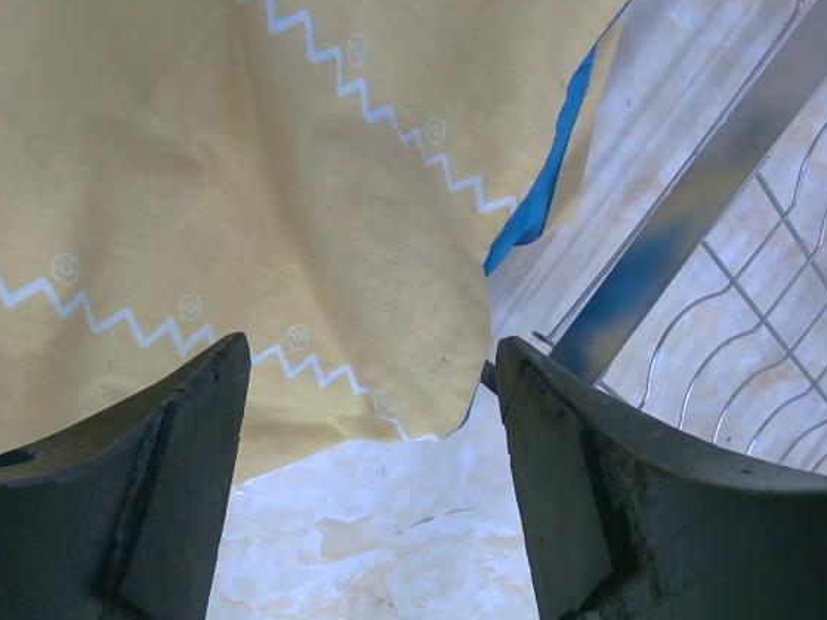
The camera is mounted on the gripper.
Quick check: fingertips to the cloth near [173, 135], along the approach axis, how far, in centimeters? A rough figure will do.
9cm
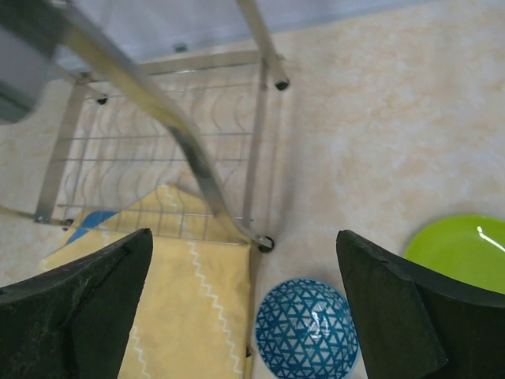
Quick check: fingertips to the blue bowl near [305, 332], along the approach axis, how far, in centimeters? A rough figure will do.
2cm
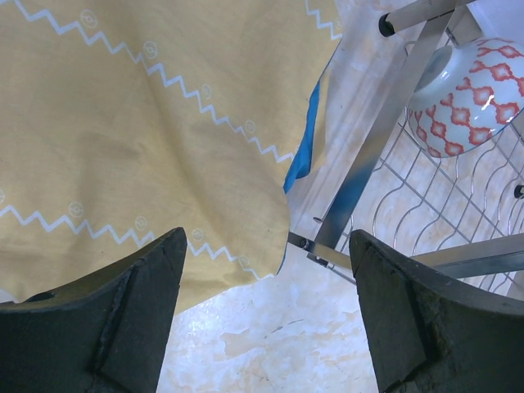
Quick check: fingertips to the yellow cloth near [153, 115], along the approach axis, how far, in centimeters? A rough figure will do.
13cm
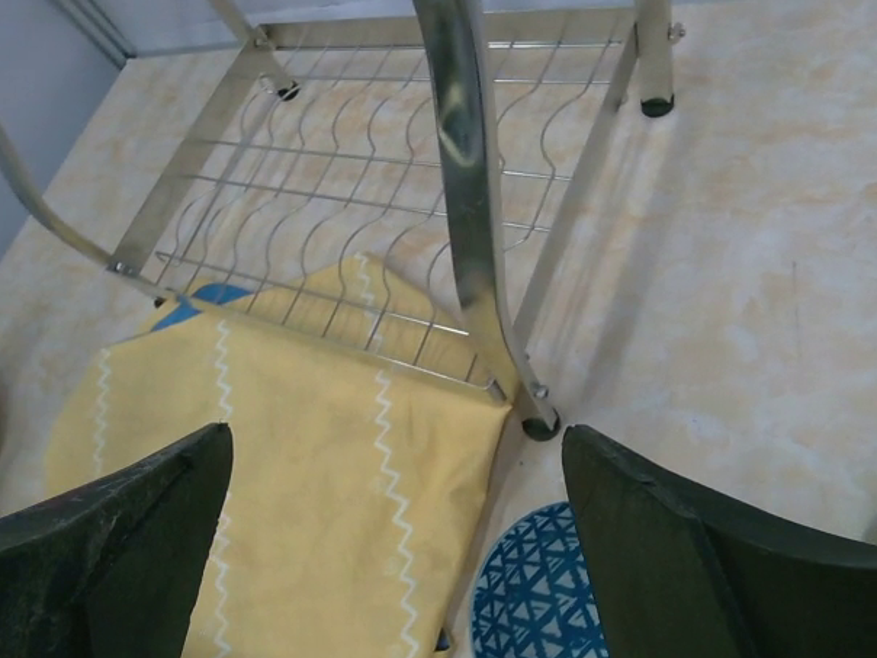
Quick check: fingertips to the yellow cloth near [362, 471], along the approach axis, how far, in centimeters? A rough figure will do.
10cm
